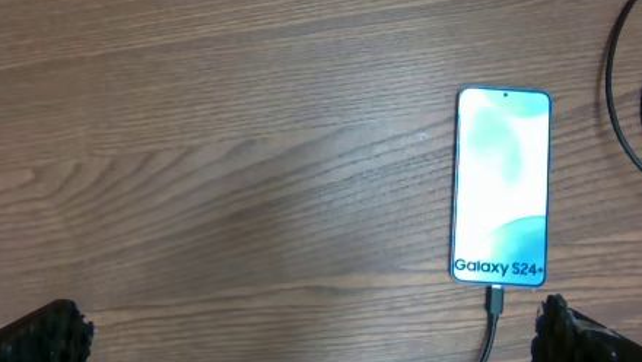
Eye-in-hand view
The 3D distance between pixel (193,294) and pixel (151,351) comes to fifty-six millimetres.
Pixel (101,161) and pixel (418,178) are two hundred sixty-three millimetres apart.
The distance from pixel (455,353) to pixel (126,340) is two hundred sixty-five millimetres.
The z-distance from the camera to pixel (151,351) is three hundred eighty-five millimetres.
